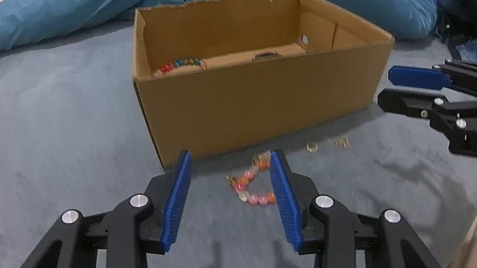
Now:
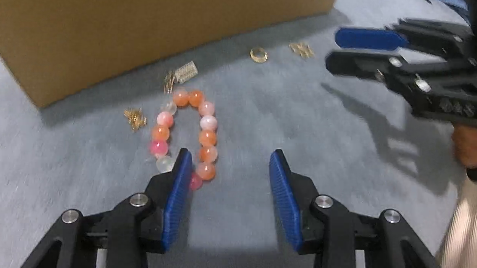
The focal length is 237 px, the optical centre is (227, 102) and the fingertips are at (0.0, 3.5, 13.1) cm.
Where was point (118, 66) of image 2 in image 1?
[220, 147]
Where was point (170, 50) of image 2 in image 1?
[255, 140]
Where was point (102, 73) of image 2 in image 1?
[211, 151]
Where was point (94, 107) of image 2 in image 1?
[205, 172]
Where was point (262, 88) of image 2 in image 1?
[312, 169]
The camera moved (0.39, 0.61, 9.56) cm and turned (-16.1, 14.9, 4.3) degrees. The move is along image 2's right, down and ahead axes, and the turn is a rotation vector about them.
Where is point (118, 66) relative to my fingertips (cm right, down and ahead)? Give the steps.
Match in image 1: (220, 147)
Lens distortion: too large to triangulate
Depth ~ 14.3 cm
Right of the camera ~ -7.2 cm
Down from the camera ~ -2.4 cm
Offset = (right, down, depth) - fingertips = (-7.2, -2.4, 14.3) - (0.0, 3.5, 13.1) = (-7.2, -5.9, 1.2) cm
Would the fingertips close on that exact spot? no
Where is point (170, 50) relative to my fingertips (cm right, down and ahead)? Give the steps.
Match in image 1: (255, 140)
Lens distortion: too large to triangulate
Depth ~ 15.9 cm
Right of the camera ~ -4.0 cm
Down from the camera ~ -3.6 cm
Offset = (right, down, depth) - fingertips = (-4.0, -3.6, 15.9) - (0.0, 3.5, 13.1) = (-4.0, -7.1, 2.8) cm
Would the fingertips close on that exact spot? no
